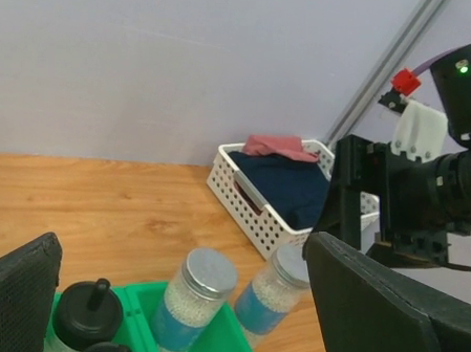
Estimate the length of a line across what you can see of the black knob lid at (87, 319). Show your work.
Actual span ≈ 5.6 cm
Endpoints: (75, 284), (96, 342)
Span in the image = √((96 - 75)² + (342 - 284)²) = 62 px
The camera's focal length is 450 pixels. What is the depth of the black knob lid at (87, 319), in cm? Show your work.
Depth = focal length · actual span / span in the image = 450 · 5.6 / 62 = 40.6 cm
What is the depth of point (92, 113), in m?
0.70
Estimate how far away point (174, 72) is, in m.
0.70
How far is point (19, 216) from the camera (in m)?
0.61
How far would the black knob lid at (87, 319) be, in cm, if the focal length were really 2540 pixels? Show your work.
Depth = focal length · actual span / span in the image = 2540 · 5.6 / 62 = 229.4 cm
